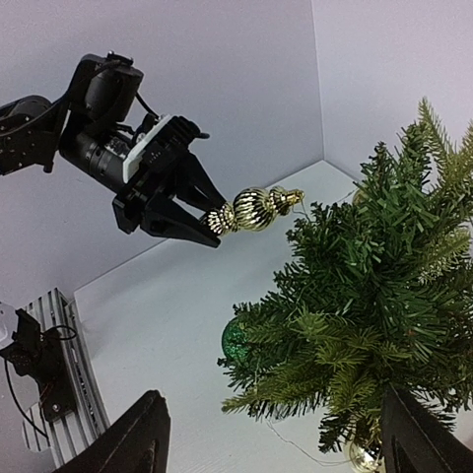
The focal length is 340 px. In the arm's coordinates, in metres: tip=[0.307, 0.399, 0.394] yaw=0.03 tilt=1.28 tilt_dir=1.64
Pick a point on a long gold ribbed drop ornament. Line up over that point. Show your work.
Long gold ribbed drop ornament: pixel (256, 207)
Spot straight below the gripper: below the image
Error right in the image ≈ -0.023 m
Error up in the image ≈ 0.194 m
Image right, in the arm's axes = (cos(yaw), sin(yaw)) = (cos(0.03), sin(0.03)) = (1.000, 0.030)
Image up, in the arm's axes = (-sin(yaw), cos(yaw)) = (-0.030, 1.000)
Move = error right × image right + error up × image up = -0.023 × (1.000, 0.030) + 0.194 × (-0.030, 1.000) = (-0.029, 0.193) m
Goal = tip + move = (0.307, 0.399) + (-0.029, 0.193) = (0.278, 0.592) m
Length of the move = √((-0.029)² + 0.193²) = 0.195 m
Lined up before the move (within 0.02 m)? 0.195 ≥ 0.02, so no
